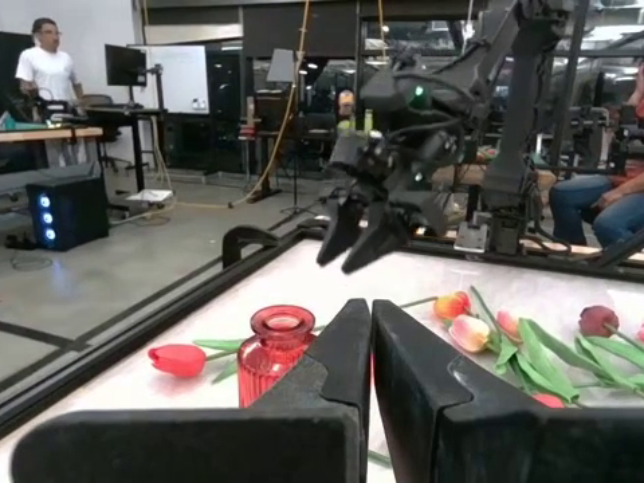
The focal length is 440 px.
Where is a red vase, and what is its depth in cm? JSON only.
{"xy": [273, 349], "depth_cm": 22.6}
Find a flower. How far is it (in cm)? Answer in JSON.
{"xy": [468, 329], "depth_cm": 45.7}
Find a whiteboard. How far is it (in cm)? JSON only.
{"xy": [180, 59], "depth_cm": 522.2}
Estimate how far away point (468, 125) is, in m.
0.522
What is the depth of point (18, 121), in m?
3.196
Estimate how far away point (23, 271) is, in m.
2.756
